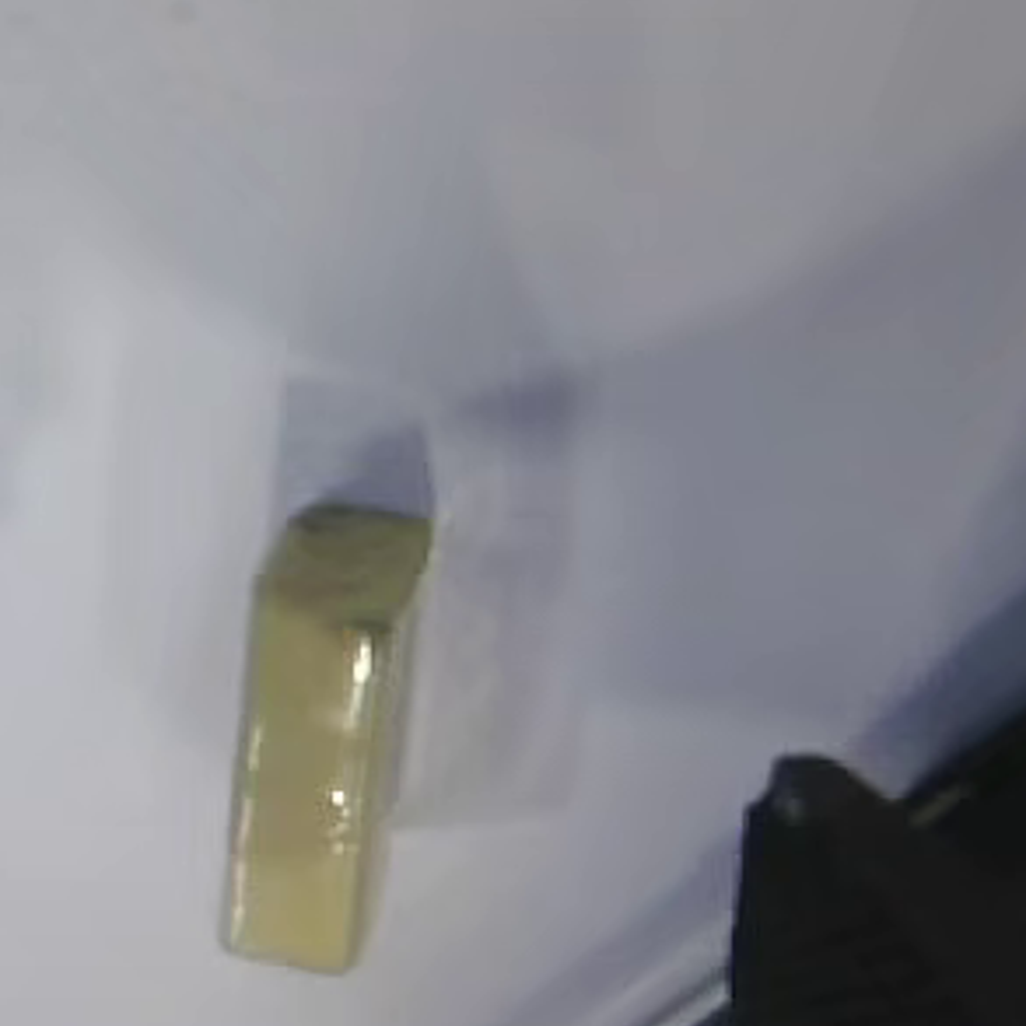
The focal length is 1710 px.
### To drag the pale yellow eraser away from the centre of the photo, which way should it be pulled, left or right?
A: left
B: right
A: left

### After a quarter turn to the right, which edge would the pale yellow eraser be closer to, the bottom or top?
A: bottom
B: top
B: top

